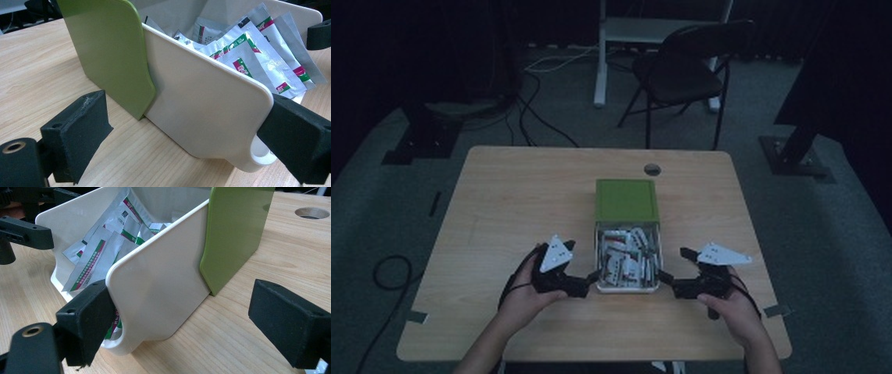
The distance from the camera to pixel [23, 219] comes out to 22.6 cm.
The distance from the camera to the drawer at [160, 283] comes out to 10.1 cm.
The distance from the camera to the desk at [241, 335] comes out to 16.4 cm.
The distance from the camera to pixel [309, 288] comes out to 19.0 cm.
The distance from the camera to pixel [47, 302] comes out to 23.6 cm.
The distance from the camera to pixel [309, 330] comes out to 6.3 cm.
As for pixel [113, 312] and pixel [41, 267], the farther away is pixel [41, 267].
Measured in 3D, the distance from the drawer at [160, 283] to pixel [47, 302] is 21.3 cm.
